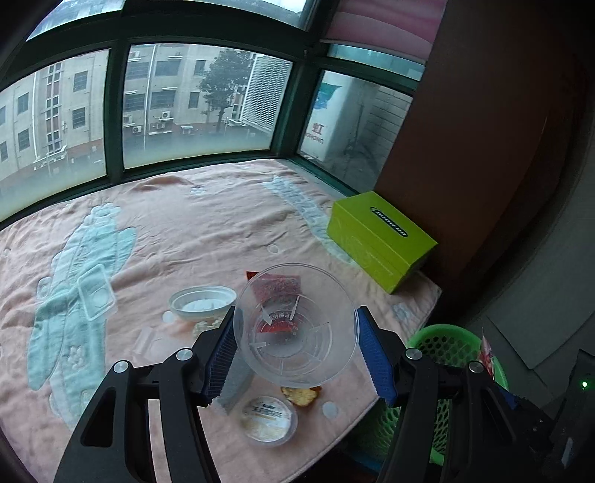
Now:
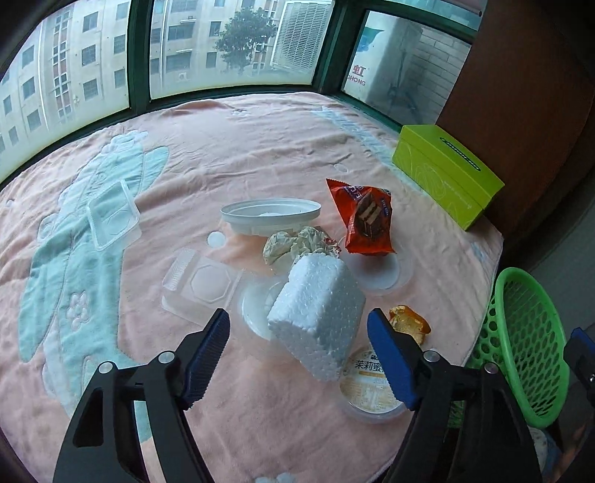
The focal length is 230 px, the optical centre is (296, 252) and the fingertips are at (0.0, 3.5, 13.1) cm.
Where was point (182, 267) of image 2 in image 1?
[144, 340]
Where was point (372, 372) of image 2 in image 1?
[263, 415]
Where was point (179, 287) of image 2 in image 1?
[143, 352]
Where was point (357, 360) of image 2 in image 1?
[253, 406]
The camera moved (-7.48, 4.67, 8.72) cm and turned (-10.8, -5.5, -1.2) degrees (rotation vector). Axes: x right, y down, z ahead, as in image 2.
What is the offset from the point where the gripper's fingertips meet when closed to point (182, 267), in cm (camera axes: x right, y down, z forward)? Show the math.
In image 1: (144, 340)
Lens distortion: too large to triangulate
Depth by eye ≈ 16.6 cm
Right of the camera ≈ -9.1 cm
Down from the camera ≈ 1.2 cm
Offset = (right, down, depth) - fingertips = (-9.1, 1.2, 16.6) - (0.0, 3.5, 13.1) = (-9.1, -2.3, 3.5) cm
Between the fingers? no
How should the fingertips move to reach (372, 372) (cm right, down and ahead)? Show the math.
In image 1: (263, 415)
Lens distortion: too large to triangulate
Depth by eye ≈ 14.7 cm
Right of the camera ≈ 5.6 cm
Down from the camera ≈ 8.9 cm
Offset = (right, down, depth) - fingertips = (5.6, 8.9, 14.7) - (0.0, 3.5, 13.1) = (5.6, 5.4, 1.6) cm
Between the fingers? no
